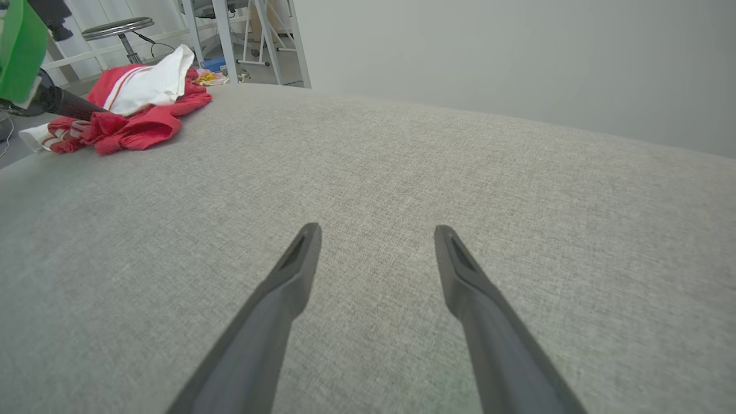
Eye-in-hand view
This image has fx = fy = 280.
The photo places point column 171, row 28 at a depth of 96.7 inches.
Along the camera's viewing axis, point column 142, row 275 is 6.0 inches out.
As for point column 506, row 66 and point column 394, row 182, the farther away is point column 506, row 66.
